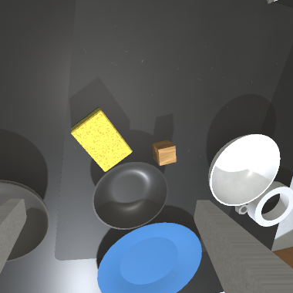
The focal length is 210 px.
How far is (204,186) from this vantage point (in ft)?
1.57

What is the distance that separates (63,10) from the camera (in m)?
0.28

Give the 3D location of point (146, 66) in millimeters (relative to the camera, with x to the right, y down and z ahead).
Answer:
(-3, -131, 343)

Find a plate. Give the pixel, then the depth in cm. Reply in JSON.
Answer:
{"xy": [149, 264], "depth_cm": 50.6}

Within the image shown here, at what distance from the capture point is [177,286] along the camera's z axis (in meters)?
0.55

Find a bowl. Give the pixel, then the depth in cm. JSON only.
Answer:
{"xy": [129, 195], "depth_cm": 41.9}

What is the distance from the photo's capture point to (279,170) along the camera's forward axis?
20.99 inches

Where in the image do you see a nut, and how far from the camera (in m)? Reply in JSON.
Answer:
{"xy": [242, 209], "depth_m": 0.535}

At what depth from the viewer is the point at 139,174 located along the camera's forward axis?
408 mm

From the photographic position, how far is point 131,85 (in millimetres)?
346

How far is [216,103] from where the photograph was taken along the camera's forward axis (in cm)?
41.1

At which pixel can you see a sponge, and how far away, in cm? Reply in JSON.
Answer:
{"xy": [101, 139], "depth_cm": 33.0}

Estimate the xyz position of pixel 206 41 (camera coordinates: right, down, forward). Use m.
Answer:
(0.097, -0.176, 0.362)

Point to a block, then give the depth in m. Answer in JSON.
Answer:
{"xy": [164, 153], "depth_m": 0.376}

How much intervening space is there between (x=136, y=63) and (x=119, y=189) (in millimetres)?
232

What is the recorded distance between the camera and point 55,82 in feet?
1.00
